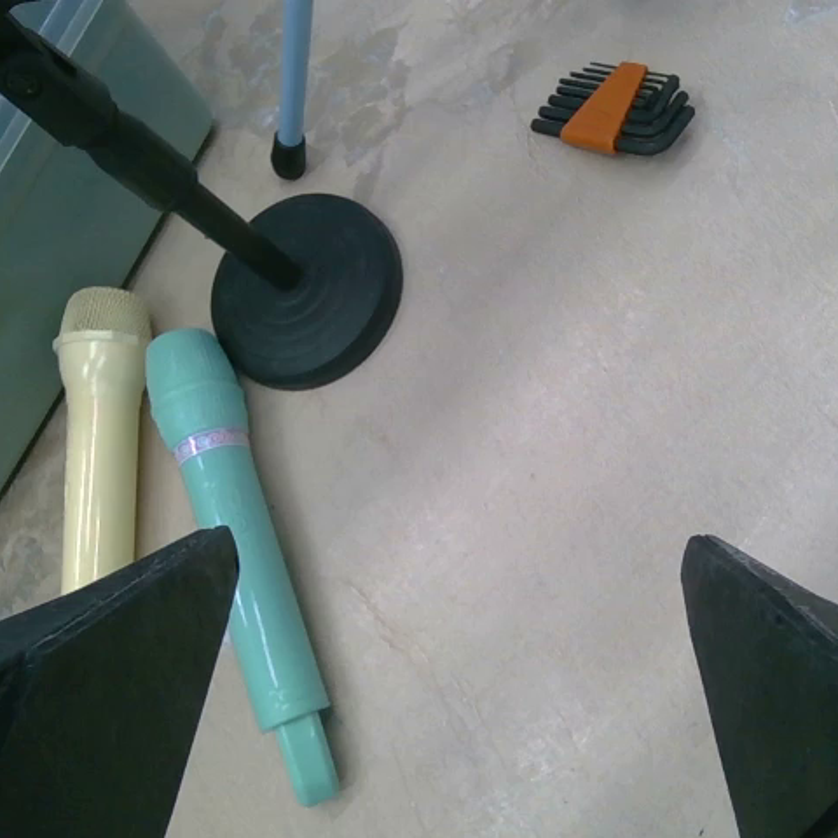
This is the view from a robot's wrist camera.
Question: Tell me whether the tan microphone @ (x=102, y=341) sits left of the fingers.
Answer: yes

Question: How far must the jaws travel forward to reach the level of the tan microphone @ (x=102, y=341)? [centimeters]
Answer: 21.0 centimeters

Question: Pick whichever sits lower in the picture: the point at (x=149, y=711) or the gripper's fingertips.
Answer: the point at (x=149, y=711)

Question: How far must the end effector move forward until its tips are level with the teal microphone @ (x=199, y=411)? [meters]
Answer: 0.169 meters

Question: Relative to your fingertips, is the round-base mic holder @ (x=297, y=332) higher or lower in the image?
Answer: higher

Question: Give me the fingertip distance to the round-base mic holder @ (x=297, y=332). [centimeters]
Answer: 26.6 centimeters

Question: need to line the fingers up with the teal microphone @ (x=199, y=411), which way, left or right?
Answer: left

